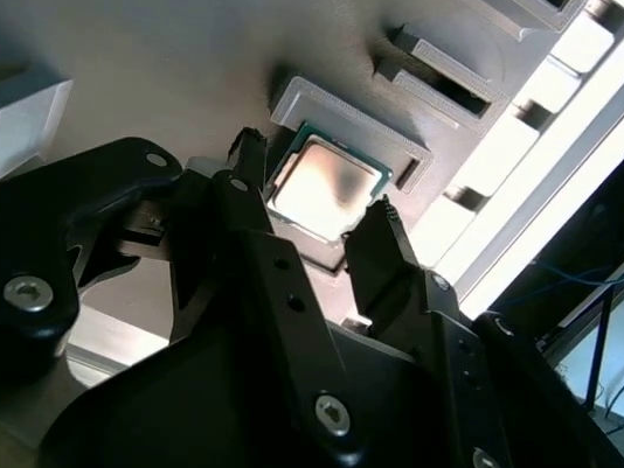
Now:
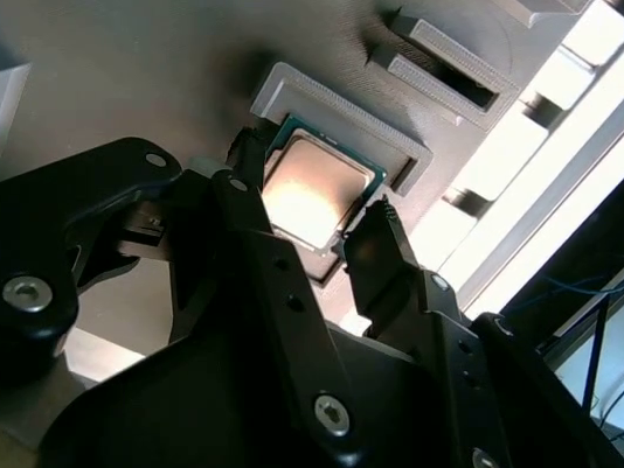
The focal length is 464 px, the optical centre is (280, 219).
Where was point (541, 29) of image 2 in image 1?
[530, 42]
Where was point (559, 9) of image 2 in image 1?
[543, 28]
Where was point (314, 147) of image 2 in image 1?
[327, 151]
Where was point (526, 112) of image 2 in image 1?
[519, 115]
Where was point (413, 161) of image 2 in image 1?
[415, 162]
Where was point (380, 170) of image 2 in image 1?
[386, 171]
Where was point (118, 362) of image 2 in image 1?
[145, 348]
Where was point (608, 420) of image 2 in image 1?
[613, 409]
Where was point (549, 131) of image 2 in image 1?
[540, 132]
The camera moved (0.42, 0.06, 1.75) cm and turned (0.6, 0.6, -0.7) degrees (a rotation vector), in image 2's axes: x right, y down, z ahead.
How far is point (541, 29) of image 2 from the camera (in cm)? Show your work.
Same point in image 1: (530, 42)
Lens distortion: small
With the camera's turn undone = (530, 42) rotated by (-0.6, -0.6, 0.7) degrees = (525, 52)
Disparity in y = 52 - 29 = 23 px
Pixels from centre = 52 - 219 = -167 px
Depth = (focal length * move down - pixels from centre * move ahead) / disparity = (464 * 0.06 - (-167) * 1.75) / 23 = (27.84 - (-292.25)) / 23 = 320.09 / 23 = 13.9 cm
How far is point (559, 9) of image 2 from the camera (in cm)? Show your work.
Same point in image 1: (543, 28)
Lens distortion: small
With the camera's turn undone = (543, 28) rotated by (-0.6, -0.6, 0.7) degrees = (538, 38)
Disparity in y = 38 - 9 = 29 px
Pixels from centre = 38 - 219 = -181 px
Depth = (focal length * move down - pixels from centre * move ahead) / disparity = (464 * 0.06 - (-181) * 1.75) / 29 = (27.84 - (-316.75)) / 29 = 344.59 / 29 = 11.9 cm
